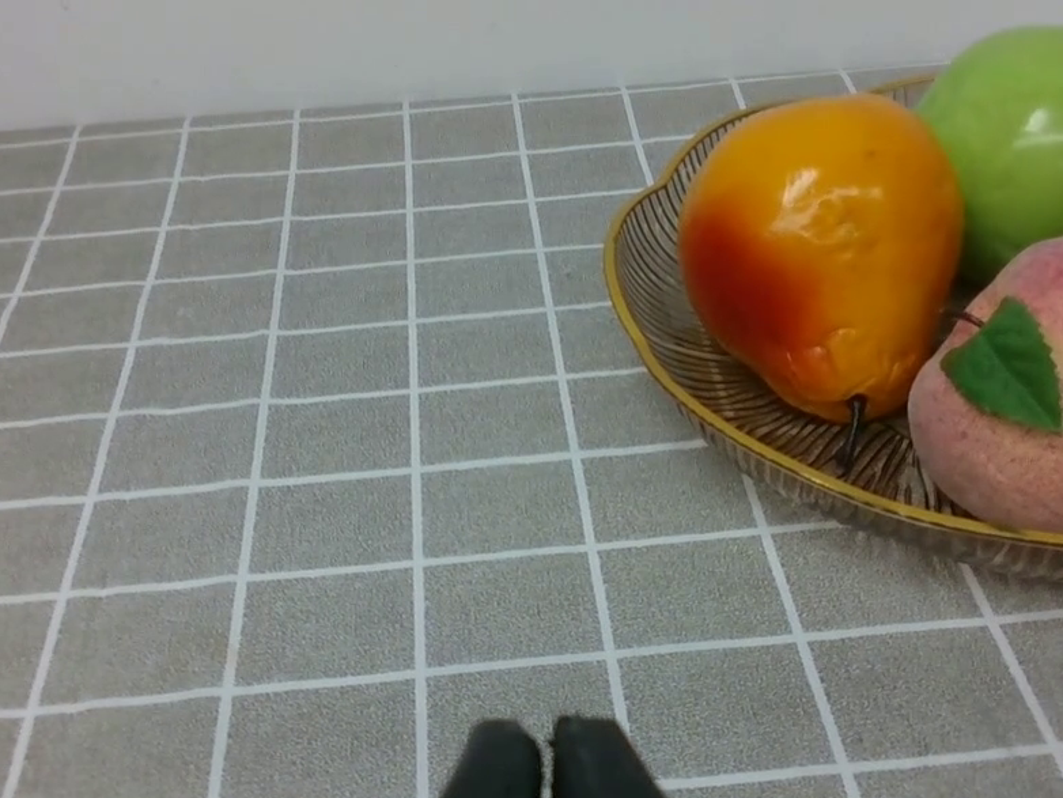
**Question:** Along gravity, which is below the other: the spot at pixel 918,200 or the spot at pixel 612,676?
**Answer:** The spot at pixel 612,676

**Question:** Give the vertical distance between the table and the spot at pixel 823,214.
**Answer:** 0.068 metres

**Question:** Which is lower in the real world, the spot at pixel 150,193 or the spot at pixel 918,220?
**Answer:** The spot at pixel 150,193

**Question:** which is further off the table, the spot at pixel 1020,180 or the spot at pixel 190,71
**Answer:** The spot at pixel 1020,180

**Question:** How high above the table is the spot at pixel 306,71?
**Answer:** 0.018 metres

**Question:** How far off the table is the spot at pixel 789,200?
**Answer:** 0.069 metres

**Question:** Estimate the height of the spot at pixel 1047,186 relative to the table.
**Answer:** 0.057 metres

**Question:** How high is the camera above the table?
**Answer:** 0.231 metres

